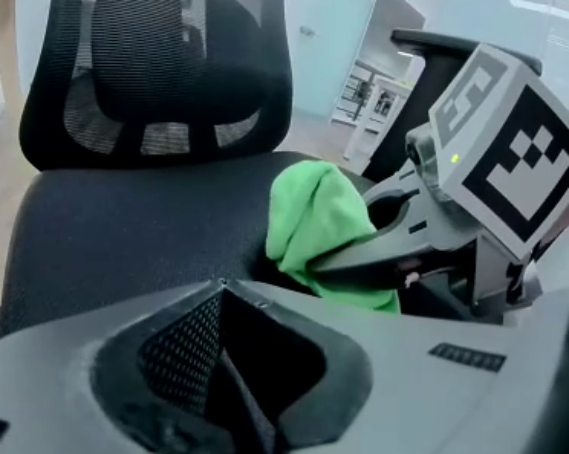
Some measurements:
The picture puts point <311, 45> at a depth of 2173 millimeters.
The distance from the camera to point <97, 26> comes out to 148 millimeters.
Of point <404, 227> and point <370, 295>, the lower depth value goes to point <404, 227>.
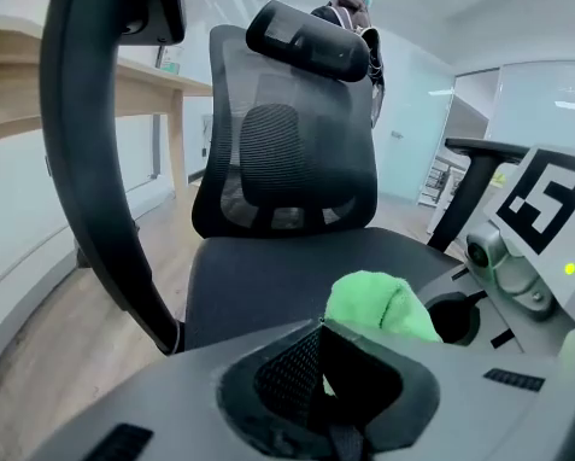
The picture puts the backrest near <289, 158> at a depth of 396 millimeters.
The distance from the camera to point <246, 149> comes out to 356 millimeters.
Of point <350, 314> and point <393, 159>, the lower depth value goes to point <350, 314>.
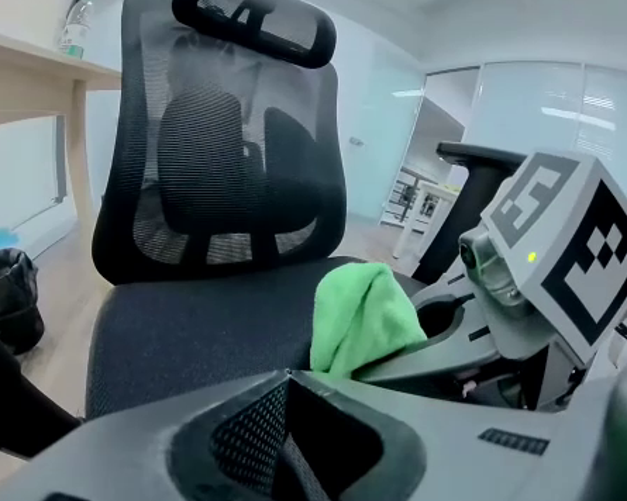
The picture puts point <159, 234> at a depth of 268 millimeters.
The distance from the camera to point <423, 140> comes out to 2974 millimeters.
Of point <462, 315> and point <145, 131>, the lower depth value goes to point <462, 315>.
